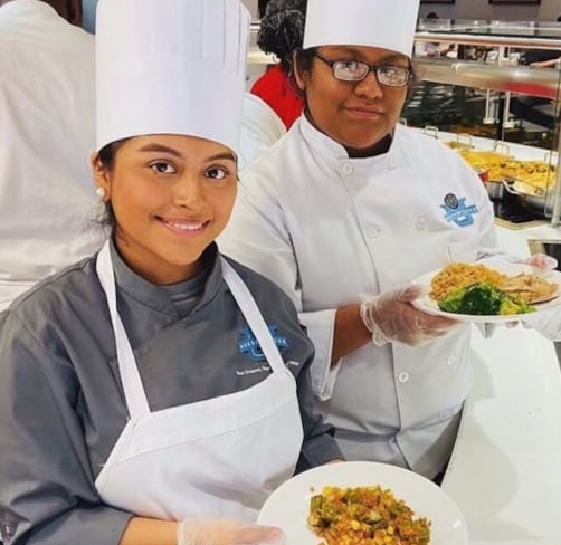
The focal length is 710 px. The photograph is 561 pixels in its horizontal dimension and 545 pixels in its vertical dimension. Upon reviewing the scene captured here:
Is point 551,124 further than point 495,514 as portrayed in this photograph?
Yes

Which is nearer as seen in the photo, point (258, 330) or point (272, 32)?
point (258, 330)

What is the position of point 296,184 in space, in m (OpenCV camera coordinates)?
(0.03, -0.15, 1.23)

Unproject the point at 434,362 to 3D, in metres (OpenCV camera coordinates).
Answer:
(0.28, 0.16, 1.28)

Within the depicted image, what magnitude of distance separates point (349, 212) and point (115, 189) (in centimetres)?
46

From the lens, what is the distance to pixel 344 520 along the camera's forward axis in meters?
0.88

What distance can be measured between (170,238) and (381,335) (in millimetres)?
443

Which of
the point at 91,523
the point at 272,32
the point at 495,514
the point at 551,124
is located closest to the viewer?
the point at 91,523

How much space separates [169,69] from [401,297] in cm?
51

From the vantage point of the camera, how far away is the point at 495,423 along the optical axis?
130 centimetres

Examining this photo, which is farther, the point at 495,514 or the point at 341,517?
the point at 495,514

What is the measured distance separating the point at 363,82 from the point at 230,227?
327mm

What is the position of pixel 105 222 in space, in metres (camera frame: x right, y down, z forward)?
(-0.25, -0.07, 1.01)

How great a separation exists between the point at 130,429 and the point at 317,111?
0.63 meters

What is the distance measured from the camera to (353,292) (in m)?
1.24

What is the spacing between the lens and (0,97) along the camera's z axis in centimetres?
139

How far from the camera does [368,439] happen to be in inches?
50.1

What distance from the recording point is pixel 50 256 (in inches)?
58.8

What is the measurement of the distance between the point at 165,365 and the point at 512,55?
262cm

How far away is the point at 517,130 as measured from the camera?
10.3 ft

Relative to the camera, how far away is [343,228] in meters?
1.23

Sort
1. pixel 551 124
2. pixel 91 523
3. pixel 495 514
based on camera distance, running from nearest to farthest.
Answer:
pixel 91 523, pixel 495 514, pixel 551 124

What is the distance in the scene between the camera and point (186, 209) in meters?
0.89
